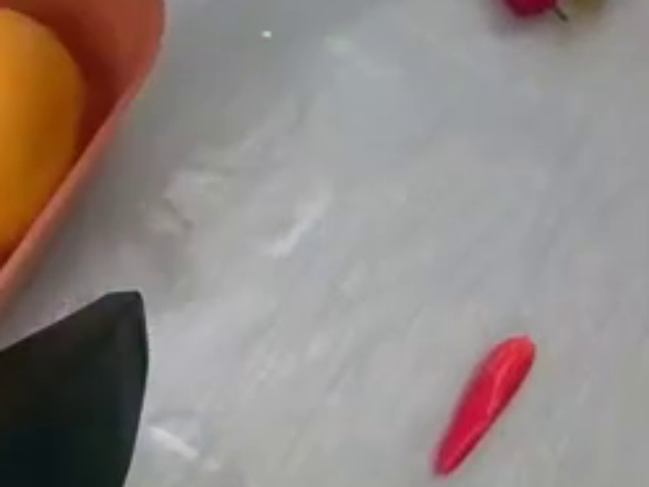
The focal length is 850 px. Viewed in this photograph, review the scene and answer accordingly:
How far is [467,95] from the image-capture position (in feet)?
1.10

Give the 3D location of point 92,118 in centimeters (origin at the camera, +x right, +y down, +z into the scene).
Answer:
(-7.2, -3.9, 26.1)

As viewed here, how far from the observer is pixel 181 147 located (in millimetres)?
300

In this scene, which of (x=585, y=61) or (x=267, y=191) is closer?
(x=267, y=191)

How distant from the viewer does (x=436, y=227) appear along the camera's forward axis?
0.32 meters

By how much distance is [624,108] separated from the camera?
35.2cm

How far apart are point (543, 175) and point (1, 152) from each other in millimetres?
203

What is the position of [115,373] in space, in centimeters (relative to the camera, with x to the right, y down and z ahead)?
(-2.4, 1.5, 9.6)

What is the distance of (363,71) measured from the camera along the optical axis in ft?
1.07

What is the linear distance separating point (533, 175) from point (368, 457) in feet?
0.42

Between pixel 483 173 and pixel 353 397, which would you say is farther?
pixel 483 173

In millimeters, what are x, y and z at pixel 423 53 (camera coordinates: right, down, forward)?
(40, -77, 335)

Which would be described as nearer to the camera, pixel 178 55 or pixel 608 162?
pixel 178 55

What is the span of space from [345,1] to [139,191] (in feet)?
0.38

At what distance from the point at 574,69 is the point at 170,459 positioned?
224mm

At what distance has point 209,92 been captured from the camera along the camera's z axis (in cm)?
30.9

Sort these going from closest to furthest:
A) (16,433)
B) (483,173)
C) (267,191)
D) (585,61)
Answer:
(16,433) < (267,191) < (483,173) < (585,61)

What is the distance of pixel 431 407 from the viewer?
0.30 m

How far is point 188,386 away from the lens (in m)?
0.28

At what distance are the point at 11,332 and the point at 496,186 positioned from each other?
0.18 metres

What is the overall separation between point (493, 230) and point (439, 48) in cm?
7.8

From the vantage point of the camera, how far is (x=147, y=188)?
0.963 ft

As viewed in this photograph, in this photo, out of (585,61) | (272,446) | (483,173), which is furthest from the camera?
(585,61)
